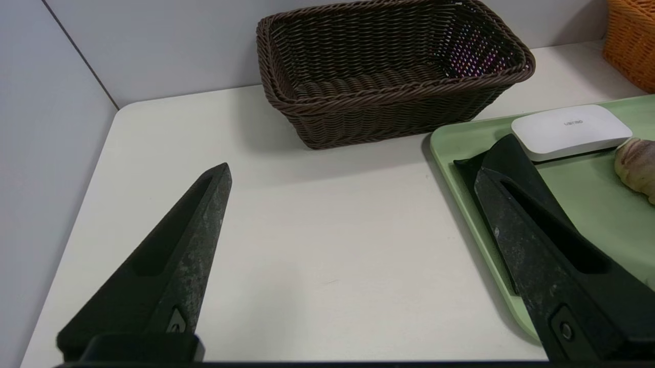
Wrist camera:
**Question:** Given 62 cm, is the pouch at (516, 158) nearer the camera than that?
**Answer:** yes

**Question:** Please tell me the depth of point (130, 218) as seen from the camera.
**Answer:** about 37.4 cm

**Question:** I'm checking: the dark brown basket at (388, 76) further than 21 cm from the camera?
**Answer:** yes

**Question:** Which is nearer in depth, point (506, 209) or point (435, 112)?
**Answer:** point (506, 209)

**Question:** Find the distance between point (102, 210) and the camera.
**Answer:** about 38.2 cm

